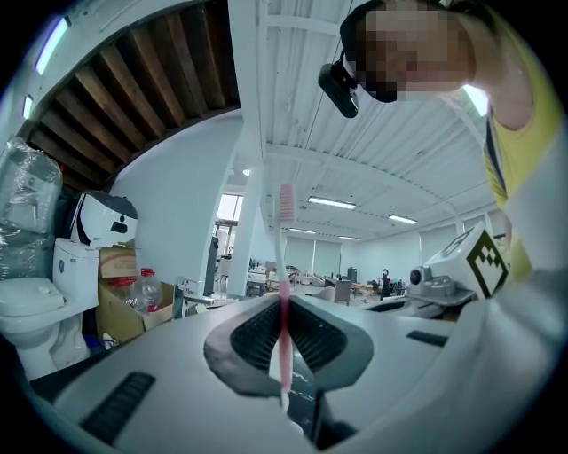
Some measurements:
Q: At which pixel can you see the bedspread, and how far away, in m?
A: Bedspread not visible.
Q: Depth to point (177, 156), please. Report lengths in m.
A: 1.17
